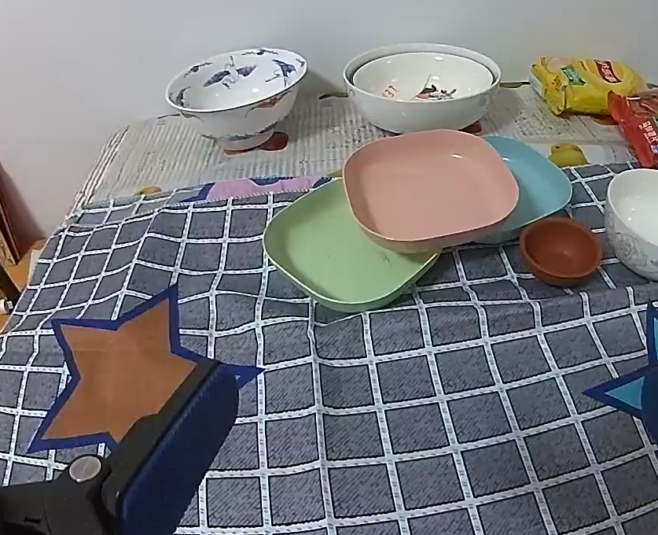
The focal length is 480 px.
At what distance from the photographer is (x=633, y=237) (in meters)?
0.33

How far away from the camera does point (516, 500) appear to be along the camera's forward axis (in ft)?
0.85

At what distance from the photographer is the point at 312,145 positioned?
573mm

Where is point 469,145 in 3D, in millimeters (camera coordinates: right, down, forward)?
(130, -114, 431)

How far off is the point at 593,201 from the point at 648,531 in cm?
33.7

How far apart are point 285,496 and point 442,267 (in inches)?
9.03

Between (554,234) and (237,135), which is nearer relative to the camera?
(554,234)

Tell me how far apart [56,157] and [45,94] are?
116mm

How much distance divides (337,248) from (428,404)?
170 mm

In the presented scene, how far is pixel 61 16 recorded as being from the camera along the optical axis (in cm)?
57.7

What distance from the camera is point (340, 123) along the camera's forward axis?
0.61 m

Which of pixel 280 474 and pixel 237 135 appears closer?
pixel 280 474

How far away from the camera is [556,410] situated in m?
0.30

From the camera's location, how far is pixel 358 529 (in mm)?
262

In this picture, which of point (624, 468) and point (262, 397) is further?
point (262, 397)

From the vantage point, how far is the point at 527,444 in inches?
11.17

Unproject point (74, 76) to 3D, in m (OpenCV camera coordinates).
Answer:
(-0.415, -0.276, 0.640)

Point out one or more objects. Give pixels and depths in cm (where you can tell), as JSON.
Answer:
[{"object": "large white bowl", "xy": [422, 86], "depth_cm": 62.7}, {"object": "blue-patterned bowl", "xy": [237, 97]}, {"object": "blue plate", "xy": [540, 176], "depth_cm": 45.6}, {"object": "green plate", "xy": [336, 259], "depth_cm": 42.7}, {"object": "pink plate", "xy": [430, 190], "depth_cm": 42.4}]
